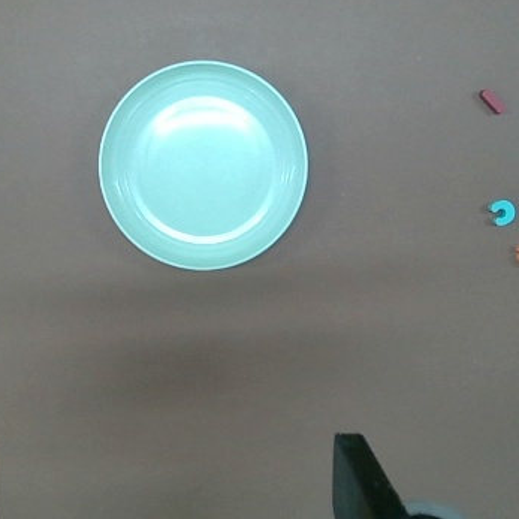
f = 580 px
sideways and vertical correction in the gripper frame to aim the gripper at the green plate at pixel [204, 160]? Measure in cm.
right 1.3 cm, up 9.0 cm
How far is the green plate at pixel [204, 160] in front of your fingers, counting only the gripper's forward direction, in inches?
approximately 16.1 in
